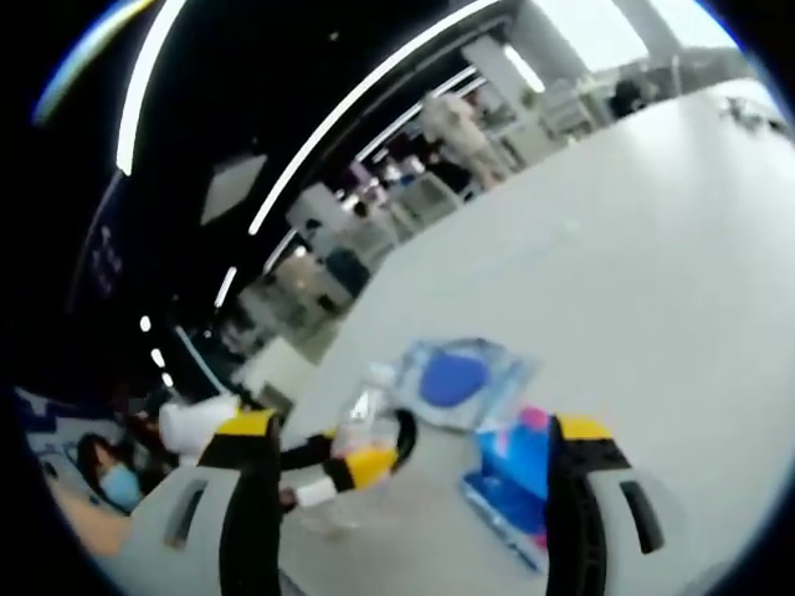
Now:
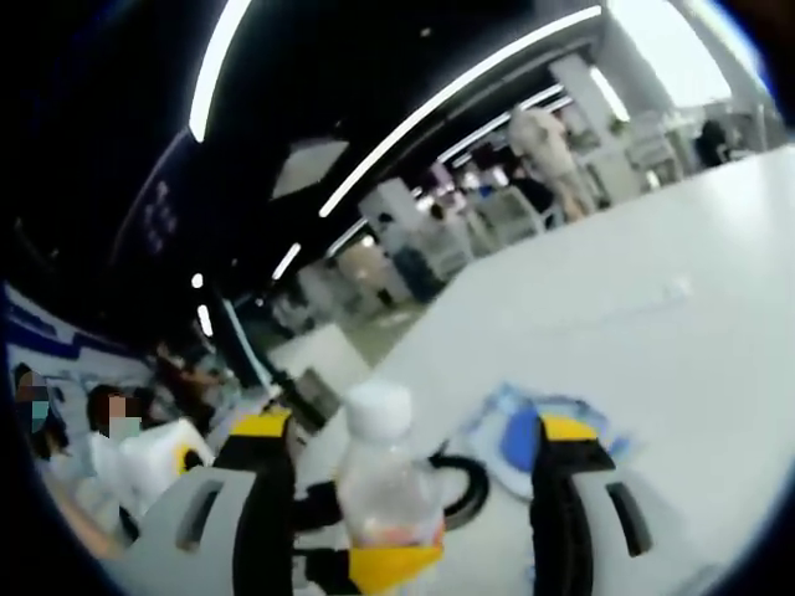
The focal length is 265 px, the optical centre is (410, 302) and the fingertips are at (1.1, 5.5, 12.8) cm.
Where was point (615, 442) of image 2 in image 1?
[510, 366]
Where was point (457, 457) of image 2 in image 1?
[388, 410]
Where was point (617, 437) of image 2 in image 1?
[512, 361]
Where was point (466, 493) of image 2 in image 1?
[399, 438]
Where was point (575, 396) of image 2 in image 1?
[477, 336]
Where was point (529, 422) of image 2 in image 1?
[441, 368]
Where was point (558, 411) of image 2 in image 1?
[463, 351]
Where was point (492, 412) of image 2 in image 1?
[412, 367]
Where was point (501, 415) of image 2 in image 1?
[418, 367]
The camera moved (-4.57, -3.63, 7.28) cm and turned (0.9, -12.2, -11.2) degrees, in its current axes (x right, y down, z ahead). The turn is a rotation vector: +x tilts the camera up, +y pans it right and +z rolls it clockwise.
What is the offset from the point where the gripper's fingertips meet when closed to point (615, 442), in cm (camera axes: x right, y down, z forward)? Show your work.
Match in image 1: (510, 366)
Lens distortion: too large to triangulate
Estimated depth ≈ 17.0 cm
Right of the camera ≈ 19.8 cm
Down from the camera ≈ 13.6 cm
Offset = (right, down, depth) − fingertips = (19.8, 13.6, 17.0) − (1.1, 5.5, 12.8) = (18.7, 8.1, 4.2) cm
Would closing now pinch that exact spot? no
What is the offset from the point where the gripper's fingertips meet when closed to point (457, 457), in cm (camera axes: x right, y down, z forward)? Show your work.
Match in image 1: (388, 410)
Lens distortion: too large to triangulate
Estimated depth ≈ 29.0 cm
Right of the camera ≈ 6.0 cm
Down from the camera ≈ 19.7 cm
Offset = (right, down, depth) − fingertips = (6.0, 19.7, 29.0) − (1.1, 5.5, 12.8) = (4.9, 14.2, 16.2) cm
Would closing now pinch that exact spot? no
